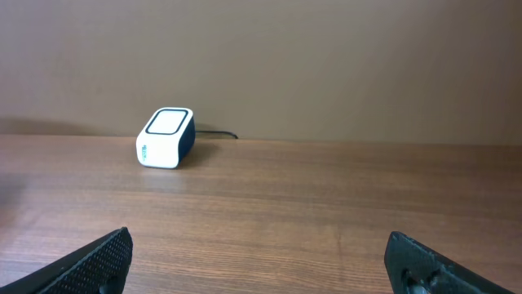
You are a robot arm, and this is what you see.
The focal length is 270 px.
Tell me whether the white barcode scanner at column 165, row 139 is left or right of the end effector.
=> left
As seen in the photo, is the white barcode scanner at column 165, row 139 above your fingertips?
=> yes
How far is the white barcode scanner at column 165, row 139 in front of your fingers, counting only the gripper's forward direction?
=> 389mm
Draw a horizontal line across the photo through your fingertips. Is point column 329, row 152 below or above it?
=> above
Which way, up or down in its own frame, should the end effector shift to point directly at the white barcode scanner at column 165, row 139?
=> down
